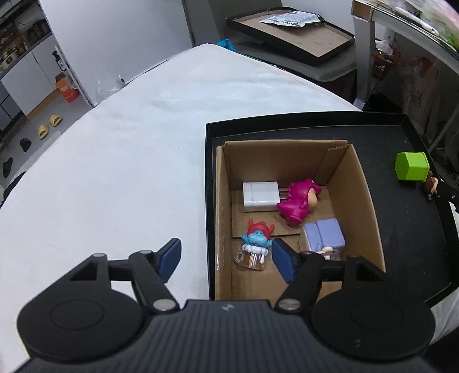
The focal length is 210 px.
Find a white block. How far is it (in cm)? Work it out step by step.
Position in the image: (260, 196)
Edges: (243, 197), (279, 195)
Span in pixels = sqrt((279 - 243)^2 + (197 - 195)^2) = 36 px
True span ≈ 4.5 cm
Distance = focal length * true span / span in pixels = 210 * 4.5 / 36 = 26.2 cm
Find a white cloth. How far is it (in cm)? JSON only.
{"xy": [118, 187], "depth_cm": 34.7}
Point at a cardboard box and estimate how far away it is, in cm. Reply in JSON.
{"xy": [332, 162], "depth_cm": 24.0}
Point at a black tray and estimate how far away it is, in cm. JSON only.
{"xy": [290, 49], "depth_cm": 49.9}
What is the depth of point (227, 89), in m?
0.44
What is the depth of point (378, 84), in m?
0.65
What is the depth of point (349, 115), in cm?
32.3
